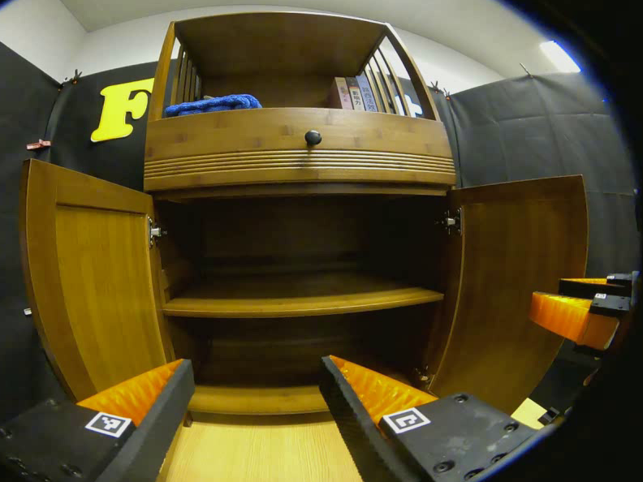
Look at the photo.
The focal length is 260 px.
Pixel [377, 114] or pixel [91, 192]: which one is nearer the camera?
pixel [91, 192]
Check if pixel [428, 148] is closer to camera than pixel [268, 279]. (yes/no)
Yes
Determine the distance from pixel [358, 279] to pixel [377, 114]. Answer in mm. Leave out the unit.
424
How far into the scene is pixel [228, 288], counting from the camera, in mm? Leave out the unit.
549
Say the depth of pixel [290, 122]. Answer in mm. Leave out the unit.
388
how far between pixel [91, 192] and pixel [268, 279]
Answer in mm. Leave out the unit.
518
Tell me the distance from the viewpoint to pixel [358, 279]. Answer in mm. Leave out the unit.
638
